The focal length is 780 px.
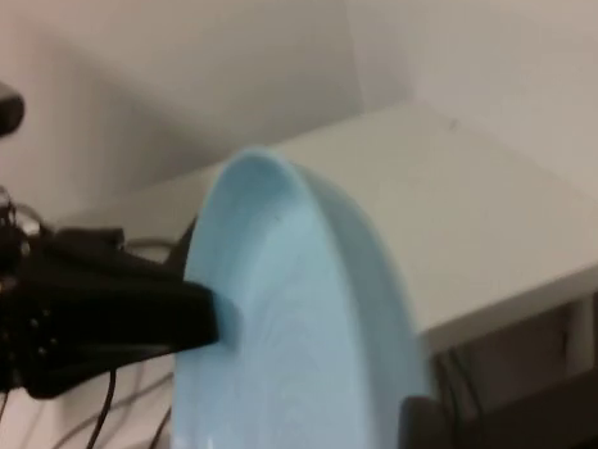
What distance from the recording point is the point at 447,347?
0.806 m

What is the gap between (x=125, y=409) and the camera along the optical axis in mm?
801

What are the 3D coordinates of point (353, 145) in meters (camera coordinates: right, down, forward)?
(0.086, -0.124, 1.224)

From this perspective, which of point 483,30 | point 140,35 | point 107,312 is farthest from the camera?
point 140,35

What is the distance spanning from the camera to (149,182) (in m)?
1.428

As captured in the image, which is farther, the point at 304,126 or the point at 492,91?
the point at 304,126

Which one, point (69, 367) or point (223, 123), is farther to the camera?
point (223, 123)

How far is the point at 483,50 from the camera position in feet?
3.339

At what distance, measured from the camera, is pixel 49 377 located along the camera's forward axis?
0.280 metres

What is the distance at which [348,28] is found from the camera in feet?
4.628

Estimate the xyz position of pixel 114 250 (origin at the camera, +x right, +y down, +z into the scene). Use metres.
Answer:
(-0.070, 0.010, 0.297)

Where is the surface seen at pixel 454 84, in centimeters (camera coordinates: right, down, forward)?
(22.3, -20.1, 112.1)

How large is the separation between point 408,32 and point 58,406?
0.743 meters

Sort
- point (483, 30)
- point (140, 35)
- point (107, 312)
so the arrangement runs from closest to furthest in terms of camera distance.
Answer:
point (107, 312), point (483, 30), point (140, 35)

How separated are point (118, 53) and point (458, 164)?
607 millimetres

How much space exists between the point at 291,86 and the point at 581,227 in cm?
68.6

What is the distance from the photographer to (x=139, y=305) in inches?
10.87

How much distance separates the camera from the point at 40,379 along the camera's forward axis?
0.917 ft

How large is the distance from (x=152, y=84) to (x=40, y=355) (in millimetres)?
1127

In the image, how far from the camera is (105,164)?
1.396 m

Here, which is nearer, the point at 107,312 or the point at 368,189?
the point at 107,312

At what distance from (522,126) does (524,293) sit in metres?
0.268

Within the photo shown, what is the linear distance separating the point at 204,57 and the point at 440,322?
2.473ft
